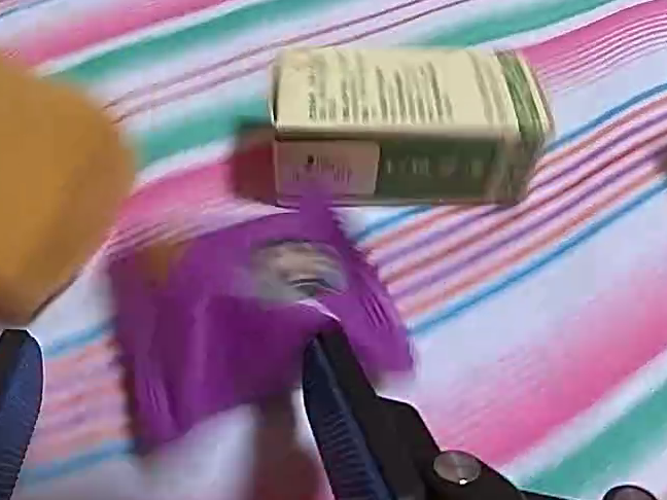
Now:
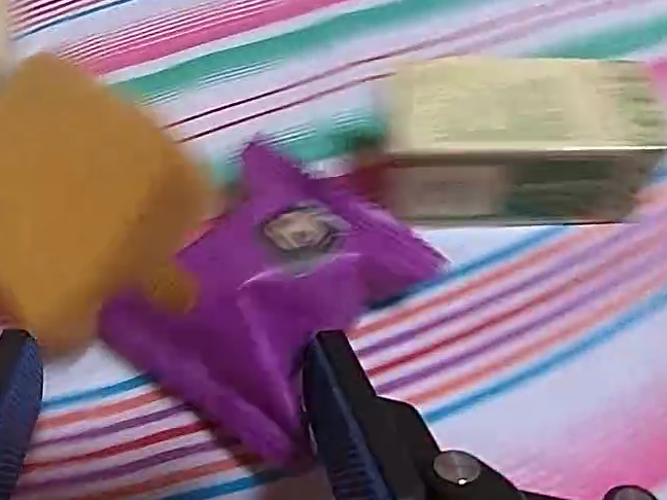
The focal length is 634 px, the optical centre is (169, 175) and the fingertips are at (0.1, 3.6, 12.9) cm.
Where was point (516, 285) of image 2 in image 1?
[392, 254]
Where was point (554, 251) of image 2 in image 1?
[424, 225]
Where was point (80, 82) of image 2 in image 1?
[14, 72]
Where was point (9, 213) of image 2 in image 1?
out of view
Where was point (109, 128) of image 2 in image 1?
[44, 112]
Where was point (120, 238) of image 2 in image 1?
[59, 213]
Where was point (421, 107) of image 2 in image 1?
[308, 89]
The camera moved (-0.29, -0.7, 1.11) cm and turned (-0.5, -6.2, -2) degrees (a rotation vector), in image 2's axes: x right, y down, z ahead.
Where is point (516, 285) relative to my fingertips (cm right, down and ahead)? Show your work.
Same point in image 1: (392, 254)
Lens distortion: too large to triangulate
Depth ≈ 13.5 cm
Right of the camera ≈ 8.4 cm
Down from the camera ≈ 2.7 cm
Offset = (right, down, depth) − fingertips = (8.4, 2.7, 13.5) − (0.1, 3.6, 12.9) = (8.3, -0.9, 0.6) cm
Is that point where the fingertips would close? no
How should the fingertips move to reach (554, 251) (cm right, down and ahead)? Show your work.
Same point in image 1: (424, 225)
Lens distortion: too large to triangulate
Depth ≈ 13.7 cm
Right of the camera ≈ 9.7 cm
Down from the camera ≈ 1.9 cm
Offset = (right, down, depth) − fingertips = (9.7, 1.9, 13.7) − (0.1, 3.6, 12.9) = (9.6, -1.7, 0.8) cm
Is that point where the fingertips would close? no
